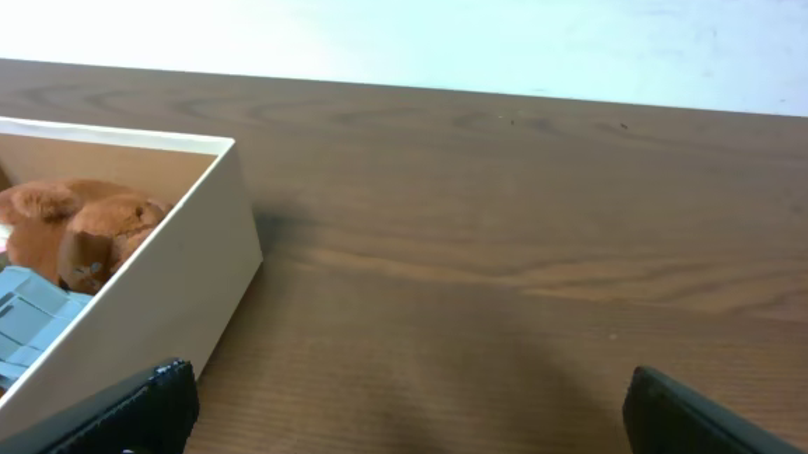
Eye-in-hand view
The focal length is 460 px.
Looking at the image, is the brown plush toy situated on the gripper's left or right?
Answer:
Left
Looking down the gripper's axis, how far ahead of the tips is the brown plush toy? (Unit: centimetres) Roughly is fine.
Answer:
15 cm
